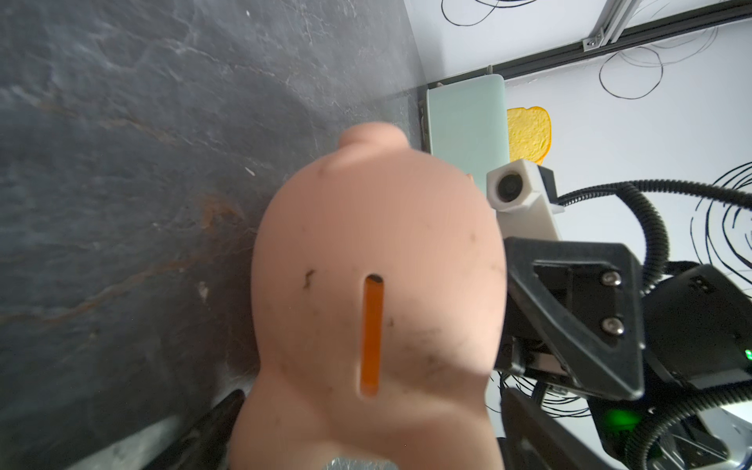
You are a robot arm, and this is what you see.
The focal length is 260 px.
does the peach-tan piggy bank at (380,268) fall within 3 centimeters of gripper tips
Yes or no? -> no
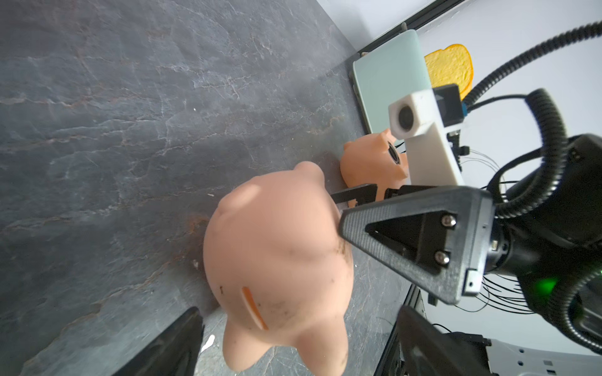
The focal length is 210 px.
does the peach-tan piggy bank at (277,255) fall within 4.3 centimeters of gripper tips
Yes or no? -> yes
